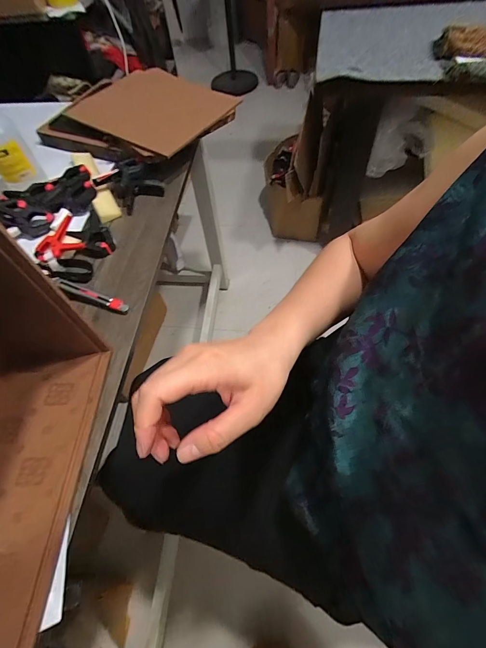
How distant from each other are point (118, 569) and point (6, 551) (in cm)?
67.7

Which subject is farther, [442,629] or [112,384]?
[112,384]

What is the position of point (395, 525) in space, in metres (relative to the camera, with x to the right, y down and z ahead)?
(0.102, 0.134, 0.218)

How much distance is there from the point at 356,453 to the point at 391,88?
3.711ft

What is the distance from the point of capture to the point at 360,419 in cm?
25.9

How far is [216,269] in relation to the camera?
1.261 meters

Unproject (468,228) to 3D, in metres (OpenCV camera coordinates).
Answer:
(0.146, -0.062, 0.211)

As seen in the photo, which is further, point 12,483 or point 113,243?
point 113,243

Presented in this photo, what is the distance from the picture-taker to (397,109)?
1.003 metres

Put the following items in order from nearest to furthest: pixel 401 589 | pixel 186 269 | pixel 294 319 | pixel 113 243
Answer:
1. pixel 401 589
2. pixel 294 319
3. pixel 113 243
4. pixel 186 269

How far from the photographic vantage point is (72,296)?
1.686 feet

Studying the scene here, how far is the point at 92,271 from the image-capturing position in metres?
0.552

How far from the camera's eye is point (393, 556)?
0.696 ft

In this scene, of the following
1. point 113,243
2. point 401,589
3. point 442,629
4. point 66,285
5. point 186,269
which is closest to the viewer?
point 442,629

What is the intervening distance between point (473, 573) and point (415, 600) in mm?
41

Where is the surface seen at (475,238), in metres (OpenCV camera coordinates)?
(0.145, -0.053, 0.204)

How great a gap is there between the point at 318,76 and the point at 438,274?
85.5 centimetres

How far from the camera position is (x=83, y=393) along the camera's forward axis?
0.424 m

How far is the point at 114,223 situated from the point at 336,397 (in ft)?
1.679

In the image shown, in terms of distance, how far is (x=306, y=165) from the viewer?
45.68 inches

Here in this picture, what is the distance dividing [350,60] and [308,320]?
89.8cm

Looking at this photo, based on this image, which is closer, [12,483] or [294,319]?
[294,319]

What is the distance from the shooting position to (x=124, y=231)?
23.07 inches
